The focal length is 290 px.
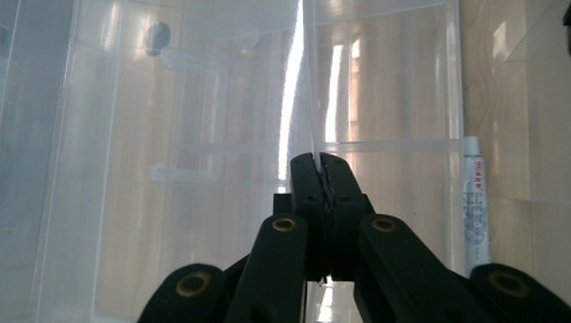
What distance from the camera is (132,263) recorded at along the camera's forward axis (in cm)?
36.8

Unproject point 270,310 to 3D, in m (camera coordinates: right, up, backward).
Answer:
(-0.003, -0.025, -0.049)

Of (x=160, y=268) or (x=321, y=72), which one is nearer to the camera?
(x=321, y=72)

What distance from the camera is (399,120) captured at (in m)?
0.279

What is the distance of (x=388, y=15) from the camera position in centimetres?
29.2

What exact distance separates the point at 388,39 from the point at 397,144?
106mm

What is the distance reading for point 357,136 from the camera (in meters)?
0.291

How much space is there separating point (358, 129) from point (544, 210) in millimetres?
164

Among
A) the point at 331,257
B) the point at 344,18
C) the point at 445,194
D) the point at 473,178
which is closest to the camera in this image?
the point at 331,257

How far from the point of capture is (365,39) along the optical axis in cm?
29.8

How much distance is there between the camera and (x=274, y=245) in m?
0.065

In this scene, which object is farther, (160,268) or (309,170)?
(160,268)

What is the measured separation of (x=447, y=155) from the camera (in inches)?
10.31

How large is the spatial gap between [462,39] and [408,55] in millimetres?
47

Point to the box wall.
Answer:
[310, 81]

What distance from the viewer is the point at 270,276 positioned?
5.6 cm

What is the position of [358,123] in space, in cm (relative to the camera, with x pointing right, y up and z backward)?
(7.3, 3.9, -29.2)

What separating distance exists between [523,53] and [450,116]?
0.077m
